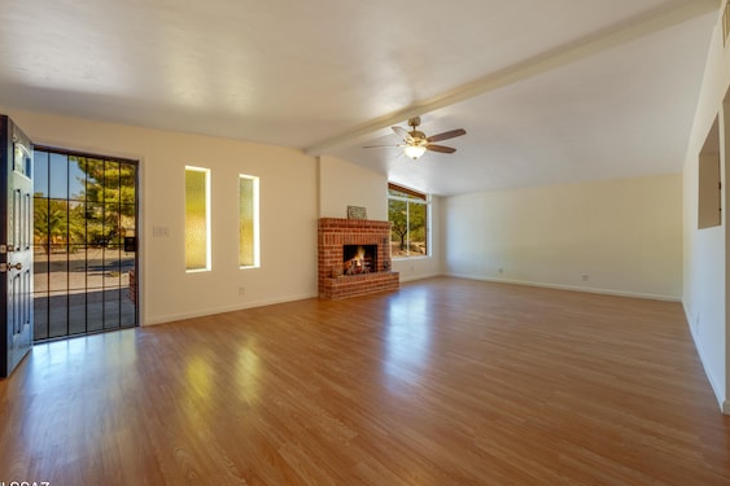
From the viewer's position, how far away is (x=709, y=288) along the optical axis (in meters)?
2.77

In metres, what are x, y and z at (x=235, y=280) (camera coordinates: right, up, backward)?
(-1.95, -0.56, -4.80)

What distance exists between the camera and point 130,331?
3.74m

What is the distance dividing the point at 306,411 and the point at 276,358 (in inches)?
38.5

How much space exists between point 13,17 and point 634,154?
6.98 meters

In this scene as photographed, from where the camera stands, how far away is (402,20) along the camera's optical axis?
2147 millimetres

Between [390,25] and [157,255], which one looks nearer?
[390,25]

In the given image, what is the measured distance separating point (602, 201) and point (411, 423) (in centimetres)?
640

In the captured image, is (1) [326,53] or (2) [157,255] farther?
(2) [157,255]

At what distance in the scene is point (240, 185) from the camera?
4973mm

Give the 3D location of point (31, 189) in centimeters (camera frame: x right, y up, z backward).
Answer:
(-333, 53, -310)

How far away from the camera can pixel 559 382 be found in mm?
2562

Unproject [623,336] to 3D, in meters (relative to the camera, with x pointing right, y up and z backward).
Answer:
(2.83, -1.02, -3.75)

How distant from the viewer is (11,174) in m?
2.50

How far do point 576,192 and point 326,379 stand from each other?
21.2ft

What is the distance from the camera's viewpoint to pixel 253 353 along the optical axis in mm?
3092

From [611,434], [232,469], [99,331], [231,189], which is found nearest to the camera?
[232,469]

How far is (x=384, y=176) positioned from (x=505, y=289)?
11.3 feet

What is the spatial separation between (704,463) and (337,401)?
1920 mm

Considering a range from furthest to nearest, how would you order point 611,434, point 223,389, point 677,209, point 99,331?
1. point 677,209
2. point 99,331
3. point 223,389
4. point 611,434

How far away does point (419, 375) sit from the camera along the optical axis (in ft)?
8.71

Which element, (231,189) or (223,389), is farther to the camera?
(231,189)

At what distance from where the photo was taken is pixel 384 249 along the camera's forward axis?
7.03m
